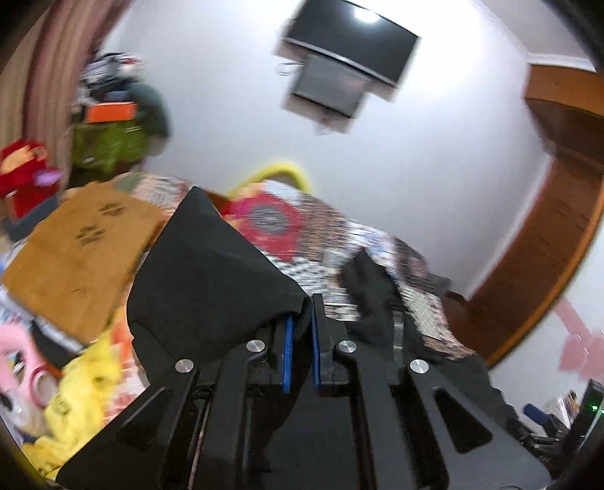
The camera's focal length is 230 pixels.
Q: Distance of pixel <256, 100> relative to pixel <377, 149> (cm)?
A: 81.9 centimeters
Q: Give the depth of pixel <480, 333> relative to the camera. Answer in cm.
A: 157.0 centimeters
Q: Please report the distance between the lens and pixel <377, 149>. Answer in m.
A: 1.347 meters
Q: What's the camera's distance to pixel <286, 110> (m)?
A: 1.234 meters
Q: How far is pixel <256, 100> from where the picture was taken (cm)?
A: 119.5 centimeters
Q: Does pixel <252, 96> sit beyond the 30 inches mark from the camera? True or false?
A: true
